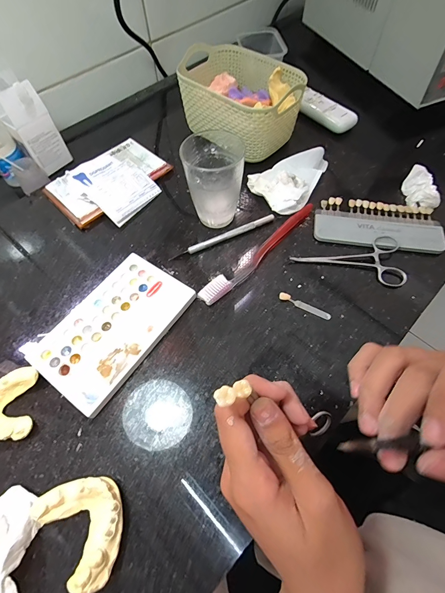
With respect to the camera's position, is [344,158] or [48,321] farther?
[344,158]

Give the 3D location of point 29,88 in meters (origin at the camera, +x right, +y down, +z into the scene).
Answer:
(-0.248, -0.267, 0.384)

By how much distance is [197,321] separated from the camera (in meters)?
0.315

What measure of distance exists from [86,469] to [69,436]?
1.30 inches

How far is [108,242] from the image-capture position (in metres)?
0.371

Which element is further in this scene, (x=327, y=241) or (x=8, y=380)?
(x=327, y=241)

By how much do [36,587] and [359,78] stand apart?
0.808m

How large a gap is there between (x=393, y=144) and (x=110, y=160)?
0.469 m

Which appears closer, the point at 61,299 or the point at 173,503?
the point at 173,503

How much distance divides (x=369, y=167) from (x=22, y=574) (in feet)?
1.840

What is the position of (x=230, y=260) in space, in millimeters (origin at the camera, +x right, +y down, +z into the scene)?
(9, -43, 353)

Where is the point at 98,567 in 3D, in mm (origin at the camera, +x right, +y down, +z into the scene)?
(-84, 184, 203)

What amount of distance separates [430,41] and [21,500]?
0.830m

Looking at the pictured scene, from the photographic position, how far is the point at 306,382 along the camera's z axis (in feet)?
0.925

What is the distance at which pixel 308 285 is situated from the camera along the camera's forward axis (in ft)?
1.090

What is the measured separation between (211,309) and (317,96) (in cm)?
44.0

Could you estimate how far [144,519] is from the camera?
23.5cm

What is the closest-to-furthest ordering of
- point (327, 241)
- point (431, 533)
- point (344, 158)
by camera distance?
point (431, 533)
point (327, 241)
point (344, 158)

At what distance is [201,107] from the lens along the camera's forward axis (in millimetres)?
415

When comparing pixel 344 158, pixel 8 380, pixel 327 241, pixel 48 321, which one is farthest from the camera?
pixel 344 158

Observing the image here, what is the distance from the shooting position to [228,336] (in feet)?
1.005

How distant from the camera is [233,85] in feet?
1.375

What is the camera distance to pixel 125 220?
1.274 ft
